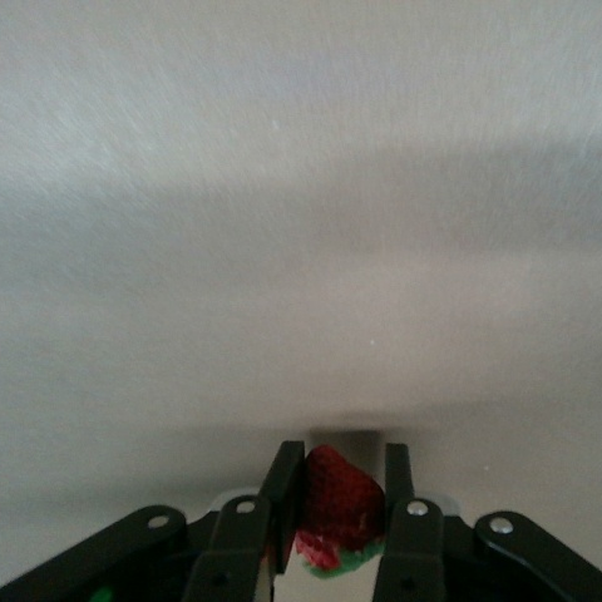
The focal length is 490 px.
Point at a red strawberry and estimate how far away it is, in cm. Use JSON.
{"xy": [339, 503], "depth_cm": 13.8}
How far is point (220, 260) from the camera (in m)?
0.146
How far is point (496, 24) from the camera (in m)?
0.130
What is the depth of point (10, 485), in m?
0.167
